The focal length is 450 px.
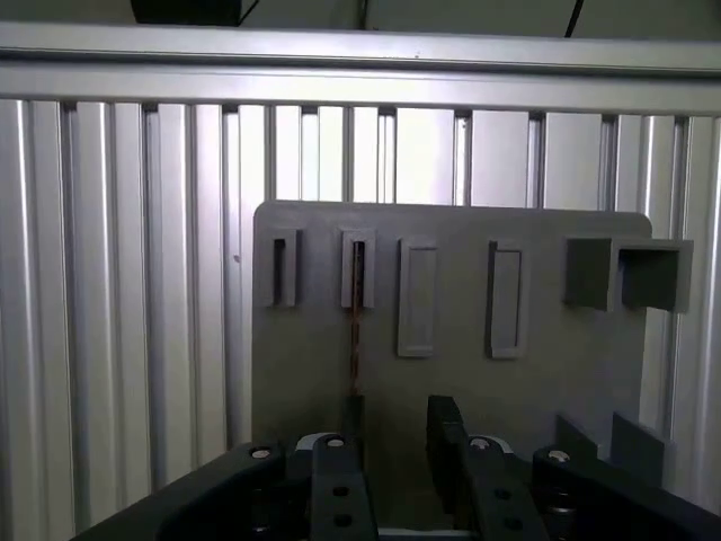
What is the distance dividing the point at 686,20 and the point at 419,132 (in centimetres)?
15.6

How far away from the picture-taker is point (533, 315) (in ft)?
0.751

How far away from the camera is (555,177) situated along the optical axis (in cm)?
23.3

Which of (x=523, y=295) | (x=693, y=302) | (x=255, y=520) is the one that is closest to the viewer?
(x=255, y=520)

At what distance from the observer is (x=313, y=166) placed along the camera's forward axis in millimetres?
227

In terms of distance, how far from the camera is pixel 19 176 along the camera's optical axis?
0.219 metres

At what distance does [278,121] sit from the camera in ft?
0.736

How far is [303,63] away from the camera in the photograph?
22.5 cm

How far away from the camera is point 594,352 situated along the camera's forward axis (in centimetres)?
23.3

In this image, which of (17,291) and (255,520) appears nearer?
(255,520)

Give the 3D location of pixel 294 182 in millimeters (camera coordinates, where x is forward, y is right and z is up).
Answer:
(226, -34, 47)

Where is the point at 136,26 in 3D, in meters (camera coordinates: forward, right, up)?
(0.216, -0.110, 0.122)

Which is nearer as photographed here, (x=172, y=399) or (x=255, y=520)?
(x=255, y=520)

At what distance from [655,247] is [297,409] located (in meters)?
0.184

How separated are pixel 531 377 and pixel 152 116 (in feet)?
0.776

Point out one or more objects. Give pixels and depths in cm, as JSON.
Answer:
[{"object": "grey fixture plate", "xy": [305, 373], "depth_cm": 22.5}]

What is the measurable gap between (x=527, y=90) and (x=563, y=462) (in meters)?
0.191

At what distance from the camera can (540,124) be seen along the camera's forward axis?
0.233m
